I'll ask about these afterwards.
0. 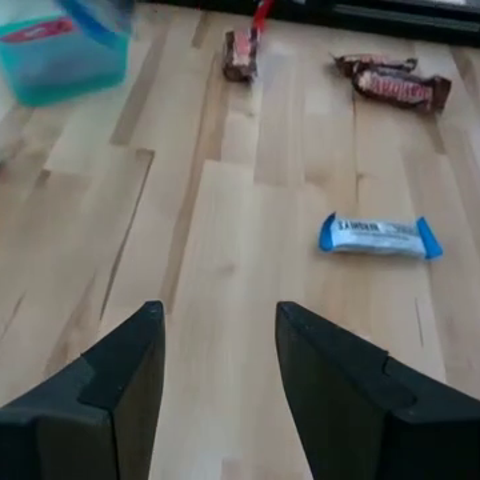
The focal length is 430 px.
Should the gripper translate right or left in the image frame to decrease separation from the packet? right
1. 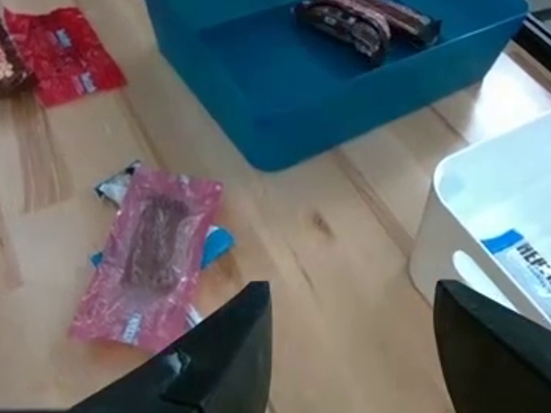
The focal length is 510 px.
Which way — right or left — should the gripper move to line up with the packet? left
